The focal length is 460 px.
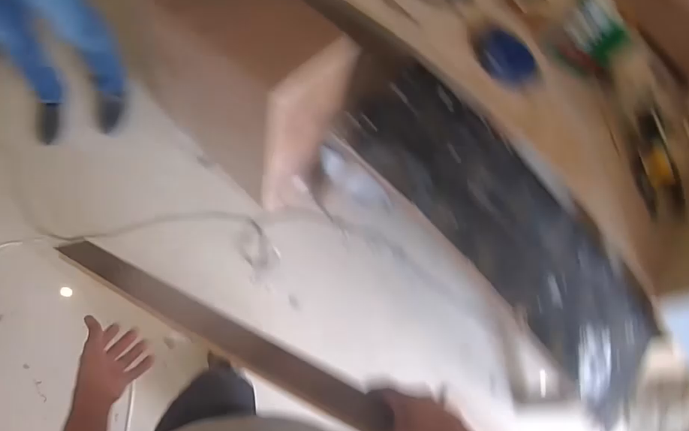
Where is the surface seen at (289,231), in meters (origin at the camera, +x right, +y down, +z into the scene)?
(-0.187, 0.054, 1.555)

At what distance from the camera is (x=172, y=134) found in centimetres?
155.8

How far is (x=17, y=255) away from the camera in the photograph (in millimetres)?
1275

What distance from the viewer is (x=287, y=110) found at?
973mm

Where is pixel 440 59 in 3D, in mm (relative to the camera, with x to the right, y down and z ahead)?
(225, -338, 958)

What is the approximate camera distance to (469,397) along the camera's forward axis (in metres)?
1.534

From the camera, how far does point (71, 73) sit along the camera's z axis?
142.1cm

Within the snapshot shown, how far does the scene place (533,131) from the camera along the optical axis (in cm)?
97.0

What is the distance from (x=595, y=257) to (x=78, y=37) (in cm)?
178.6

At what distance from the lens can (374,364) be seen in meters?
1.491

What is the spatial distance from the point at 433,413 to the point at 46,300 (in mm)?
1368

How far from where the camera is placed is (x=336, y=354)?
58.24 inches

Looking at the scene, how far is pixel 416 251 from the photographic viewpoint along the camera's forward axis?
5.145 ft

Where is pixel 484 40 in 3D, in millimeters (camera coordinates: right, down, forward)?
(340, -400, 973)

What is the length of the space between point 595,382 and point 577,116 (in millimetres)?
728

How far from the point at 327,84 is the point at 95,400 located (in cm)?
80.9
